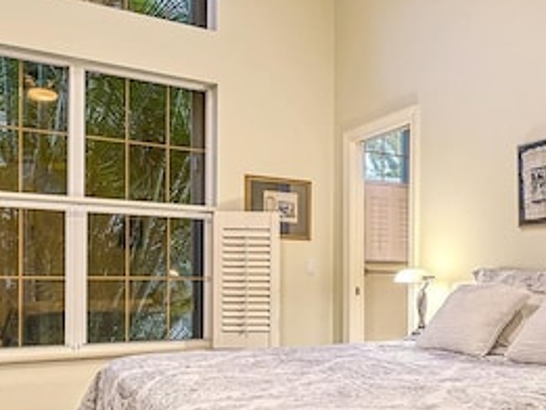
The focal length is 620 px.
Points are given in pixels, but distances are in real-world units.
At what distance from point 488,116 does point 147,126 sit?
2.53m

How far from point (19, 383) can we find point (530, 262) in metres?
3.35

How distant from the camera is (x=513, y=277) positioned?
10.9 ft

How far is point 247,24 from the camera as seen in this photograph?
5232 millimetres

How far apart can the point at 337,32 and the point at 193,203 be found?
1976 millimetres

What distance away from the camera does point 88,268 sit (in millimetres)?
4564

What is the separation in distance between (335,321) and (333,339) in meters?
0.17

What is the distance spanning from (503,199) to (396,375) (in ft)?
6.16

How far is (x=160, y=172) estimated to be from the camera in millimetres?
4928

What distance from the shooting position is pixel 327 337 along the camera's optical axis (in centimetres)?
526

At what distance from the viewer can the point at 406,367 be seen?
7.83 feet

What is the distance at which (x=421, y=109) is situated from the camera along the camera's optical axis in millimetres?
4397

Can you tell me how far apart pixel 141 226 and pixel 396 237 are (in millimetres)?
2347

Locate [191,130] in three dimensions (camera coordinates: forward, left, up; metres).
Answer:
(5.09, 0.63, 0.57)

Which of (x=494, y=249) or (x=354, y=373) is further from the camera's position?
(x=494, y=249)

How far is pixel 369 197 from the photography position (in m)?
5.71

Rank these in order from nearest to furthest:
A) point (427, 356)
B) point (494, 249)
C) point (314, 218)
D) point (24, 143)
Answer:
point (427, 356)
point (494, 249)
point (24, 143)
point (314, 218)

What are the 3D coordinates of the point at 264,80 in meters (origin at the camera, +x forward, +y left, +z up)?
(5.25, 0.05, 1.00)

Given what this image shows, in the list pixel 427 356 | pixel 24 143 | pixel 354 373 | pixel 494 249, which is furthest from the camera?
pixel 24 143

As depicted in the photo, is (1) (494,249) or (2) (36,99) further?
(2) (36,99)

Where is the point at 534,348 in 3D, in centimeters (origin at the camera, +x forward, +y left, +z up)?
(241, -106, -58)

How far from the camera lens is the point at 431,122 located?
4280mm
